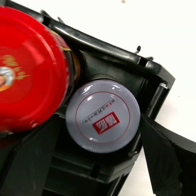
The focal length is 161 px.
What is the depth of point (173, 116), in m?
0.235
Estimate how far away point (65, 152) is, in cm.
15.8
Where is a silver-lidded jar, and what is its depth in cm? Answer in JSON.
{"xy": [102, 116], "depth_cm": 13.0}
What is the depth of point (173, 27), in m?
0.209
